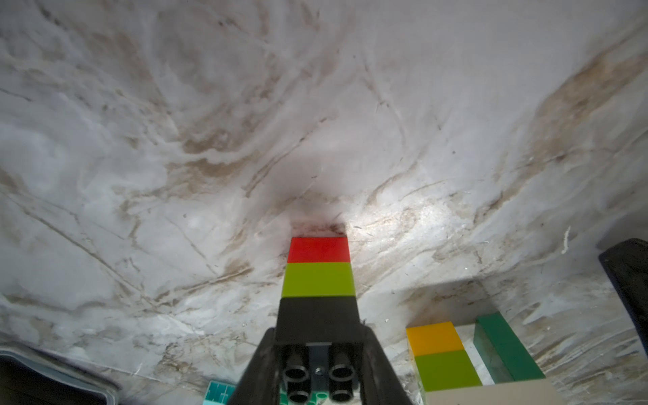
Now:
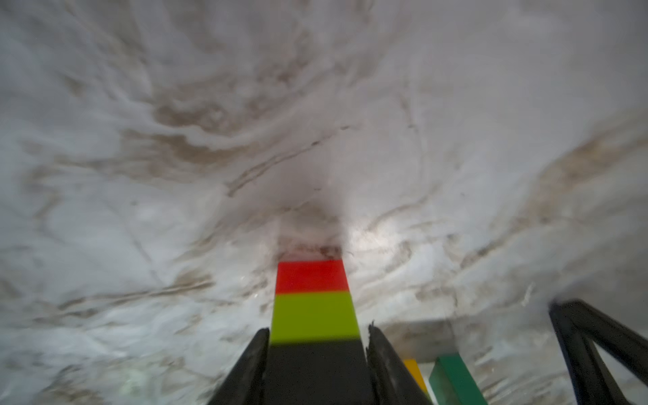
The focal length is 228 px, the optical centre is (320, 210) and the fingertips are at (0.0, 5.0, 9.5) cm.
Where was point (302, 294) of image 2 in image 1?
[307, 264]
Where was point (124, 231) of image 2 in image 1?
[183, 237]
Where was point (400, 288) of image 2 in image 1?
[415, 253]
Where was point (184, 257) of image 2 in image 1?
[227, 251]
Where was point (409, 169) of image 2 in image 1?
[391, 140]
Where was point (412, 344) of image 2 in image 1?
[444, 306]
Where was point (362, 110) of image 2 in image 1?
[333, 101]
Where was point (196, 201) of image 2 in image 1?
[225, 206]
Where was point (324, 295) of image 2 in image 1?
[326, 264]
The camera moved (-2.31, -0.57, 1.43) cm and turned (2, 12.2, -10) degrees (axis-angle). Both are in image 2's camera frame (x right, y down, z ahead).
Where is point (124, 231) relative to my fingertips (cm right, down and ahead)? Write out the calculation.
In image 1: (183, 237)
Lens distortion: small
Without the rotation = (183, 237) rotated by (-2, -12.2, 10) degrees = (101, 217)
Parallax in x = 101 - 124 = -23 px
Pixels from centre = 101 - 320 = -219 px
Depth = (focal length × move right - pixels from centre × move ahead) / parallax = (228 × (-2.31) - (-219) × 1.43) / (-23) = (-526.68 - (-313.17)) / (-23) = -213.51 / (-23) = 9.3 cm
Right of the camera = (x - centre x) × depth / focal length = (124 - 320) × 9.3 / 228 = -8.0 cm
Down from the camera = (y - centre y) × depth / focal length = (231 - 210) × 9.3 / 228 = 0.9 cm
Offset = (right, down, depth) - fingertips = (-8.0, 0.9, 9.3) - (0.0, 5.0, 9.5) = (-8.0, -4.1, -0.2) cm
Between the fingers? no
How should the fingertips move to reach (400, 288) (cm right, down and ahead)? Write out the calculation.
In image 1: (415, 253)
Lens distortion: small
Without the rotation = (415, 253) rotated by (-2, -12.2, 10) degrees = (354, 270)
Parallax in x = 354 - 400 = -46 px
Pixels from centre = 354 - 320 = 34 px
Depth = (focal length × move right - pixels from centre × move ahead) / parallax = (228 × (-2.31) - 34 × 1.43) / (-46) = (-526.68 - 48.62) / (-46) = -575.3 / (-46) = 12.5 cm
Right of the camera ≈ 4.4 cm
Down from the camera ≈ 4.0 cm
Offset = (right, down, depth) - fingertips = (4.4, 4.0, 12.5) - (0.0, 5.0, 9.5) = (4.4, -1.0, 3.0) cm
Between the fingers? no
